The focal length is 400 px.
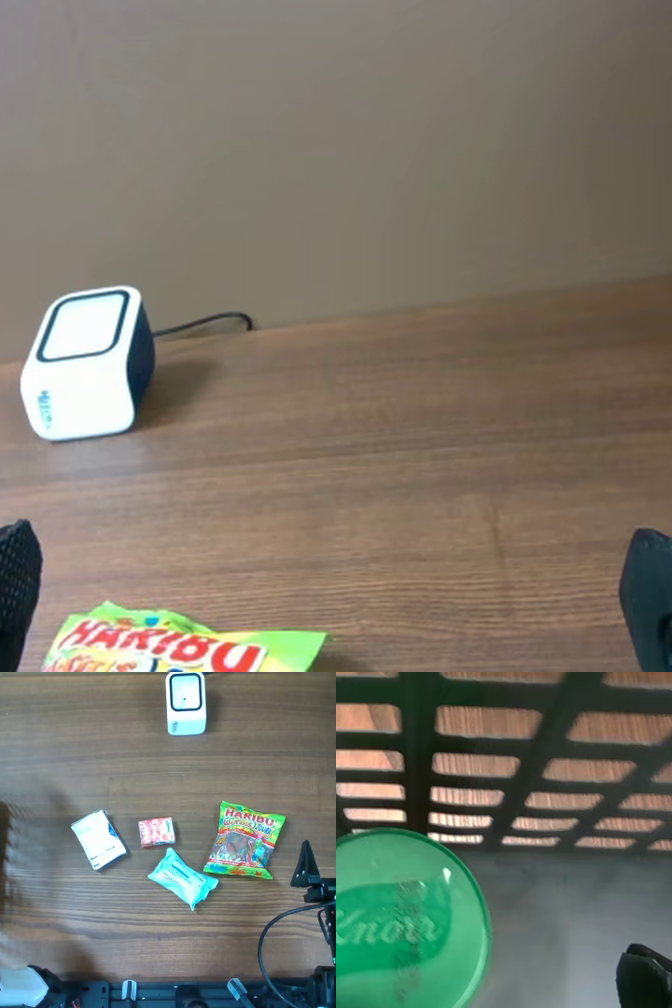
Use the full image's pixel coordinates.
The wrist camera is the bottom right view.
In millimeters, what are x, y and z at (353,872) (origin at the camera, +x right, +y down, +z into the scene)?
(-46, 10, 116)

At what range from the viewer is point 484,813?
160 mm

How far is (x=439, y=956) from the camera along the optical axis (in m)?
0.115

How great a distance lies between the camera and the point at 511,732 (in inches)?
4.29

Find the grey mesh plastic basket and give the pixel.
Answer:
[416, 768]

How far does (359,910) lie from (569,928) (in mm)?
128

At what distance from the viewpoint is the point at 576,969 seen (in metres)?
0.210

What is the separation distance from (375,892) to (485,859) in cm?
9.9

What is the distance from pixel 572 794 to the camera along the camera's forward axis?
0.147 meters

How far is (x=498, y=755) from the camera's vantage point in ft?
0.393

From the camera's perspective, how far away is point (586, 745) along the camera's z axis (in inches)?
4.62

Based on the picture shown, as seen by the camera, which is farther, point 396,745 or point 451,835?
point 451,835

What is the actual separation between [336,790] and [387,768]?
2.7 centimetres

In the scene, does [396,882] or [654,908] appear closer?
[396,882]

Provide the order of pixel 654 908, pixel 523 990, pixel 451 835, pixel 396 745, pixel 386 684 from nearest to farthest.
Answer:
pixel 386 684 → pixel 396 745 → pixel 451 835 → pixel 523 990 → pixel 654 908

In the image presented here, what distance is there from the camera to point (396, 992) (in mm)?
110

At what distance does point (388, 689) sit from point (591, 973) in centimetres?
17.4

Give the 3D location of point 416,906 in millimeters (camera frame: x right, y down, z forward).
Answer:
(-26, 20, 117)
